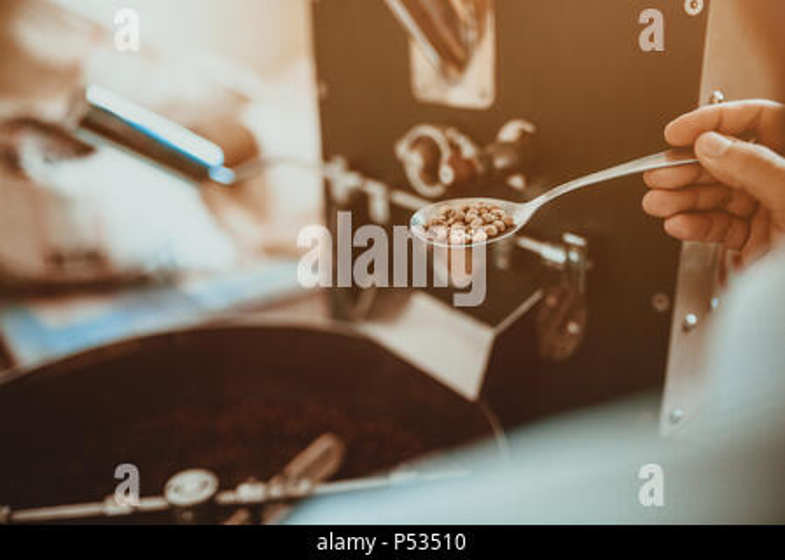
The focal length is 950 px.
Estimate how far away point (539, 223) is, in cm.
52.2
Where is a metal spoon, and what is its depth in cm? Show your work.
Position in the image: (546, 198)
Endpoints: (413, 230), (693, 153)
Apparent span = sqrt((693 - 413)^2 + (230 - 153)^2) = 290 px
True span ≈ 15.1 cm
Distance from the camera = focal length * true span / apparent span = 950 * 15.1 / 290 = 49.5 cm
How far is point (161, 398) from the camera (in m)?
0.615
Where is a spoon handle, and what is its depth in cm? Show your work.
Position in the image: (621, 172)
Endpoints: (530, 202), (693, 153)
Apparent span = sqrt((693 - 530)^2 + (202 - 153)^2) = 170 px
True span ≈ 8.2 cm
Distance from the camera = focal length * true span / apparent span = 950 * 8.2 / 170 = 45.8 cm
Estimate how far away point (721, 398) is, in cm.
51.8
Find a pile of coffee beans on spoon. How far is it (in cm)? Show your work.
Position in the image: (467, 224)
Endpoints: (425, 230), (511, 219)
Apparent span = sqrt((511 - 425)^2 + (230 - 219)^2) = 87 px
True span ≈ 4.4 cm
Distance from the camera = focal length * true span / apparent span = 950 * 4.4 / 87 = 48.0 cm
